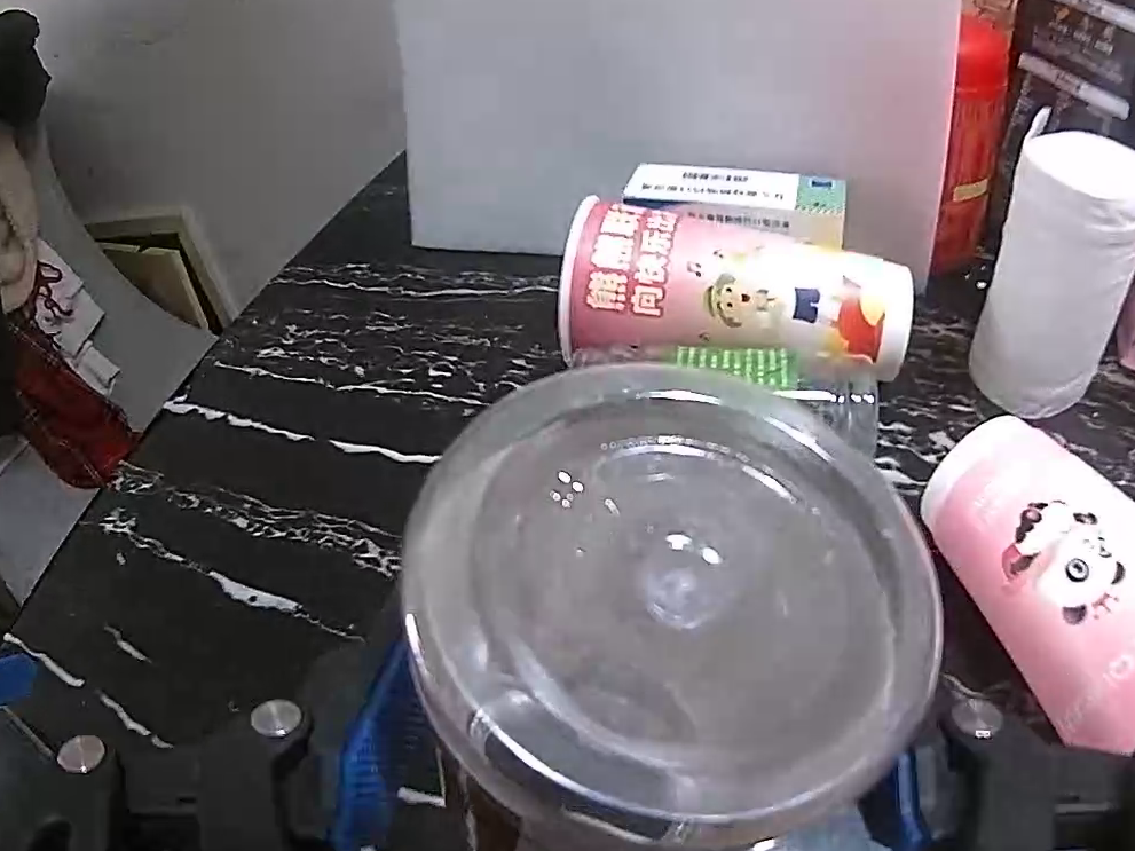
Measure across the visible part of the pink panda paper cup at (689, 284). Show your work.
Physical size ~ 16.6 cm
Edges: (561, 275), (913, 300)
Size in the image = sqrt((913 - 561)**2 + (300 - 275)**2) = 353 px
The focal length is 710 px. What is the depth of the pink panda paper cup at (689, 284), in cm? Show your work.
Depth = focal length * physical size / size in the image = 710 * 16.6 / 353 = 33.4 cm
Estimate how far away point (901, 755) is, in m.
0.07
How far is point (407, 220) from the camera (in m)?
0.53
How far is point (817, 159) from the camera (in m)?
0.37
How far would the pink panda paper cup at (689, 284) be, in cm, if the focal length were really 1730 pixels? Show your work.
Depth = focal length * physical size / size in the image = 1730 * 16.6 / 353 = 81.4 cm
